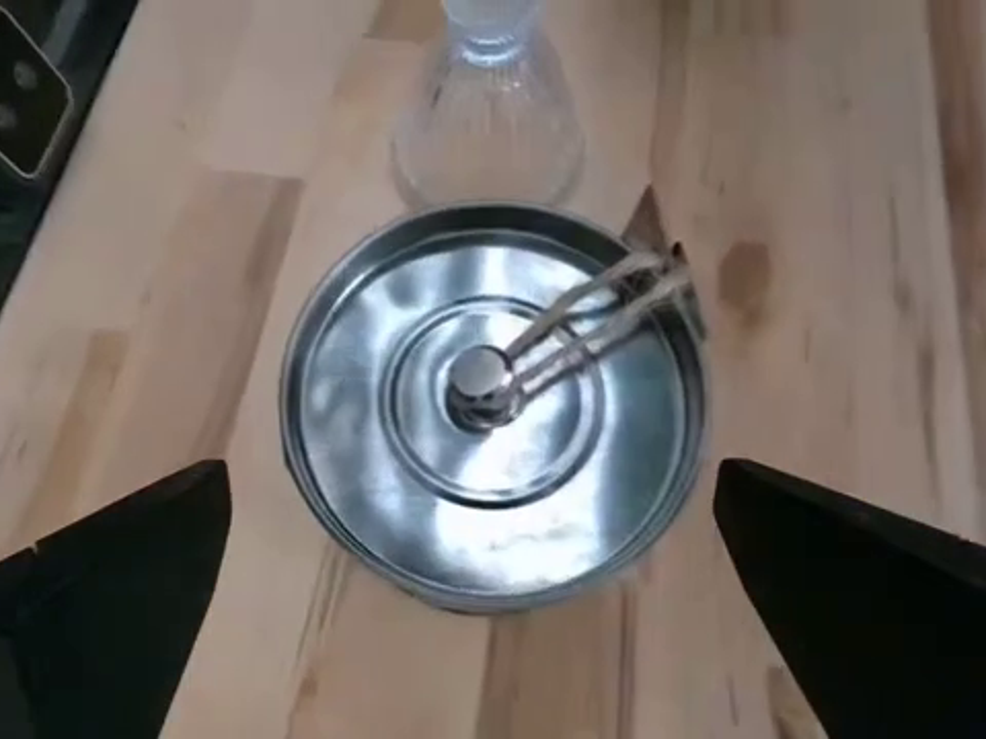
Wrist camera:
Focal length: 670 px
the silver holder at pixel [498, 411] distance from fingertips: 0.016 m.
